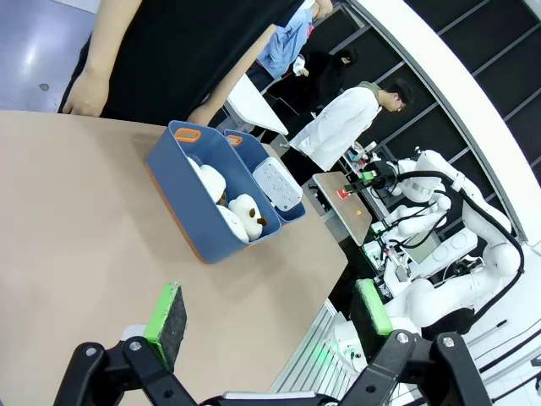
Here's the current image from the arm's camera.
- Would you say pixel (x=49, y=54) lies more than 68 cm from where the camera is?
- Yes
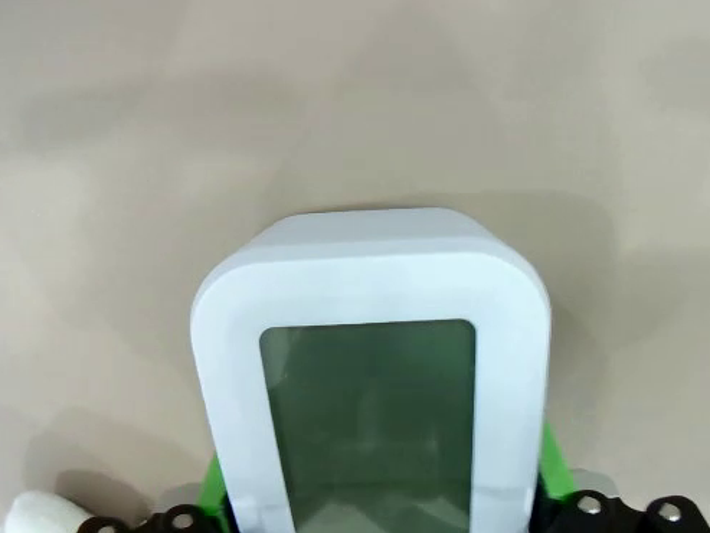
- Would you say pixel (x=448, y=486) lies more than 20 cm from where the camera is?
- No
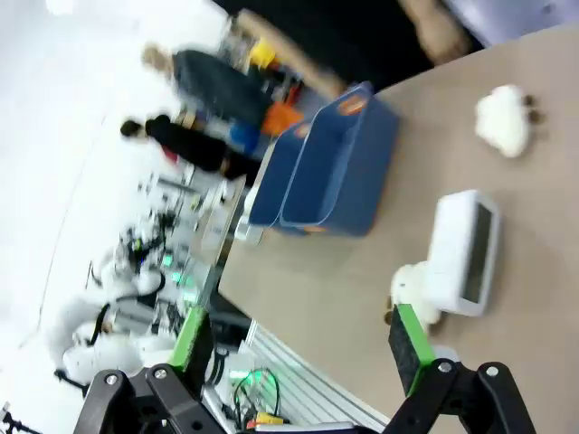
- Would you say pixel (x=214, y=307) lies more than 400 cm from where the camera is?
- No
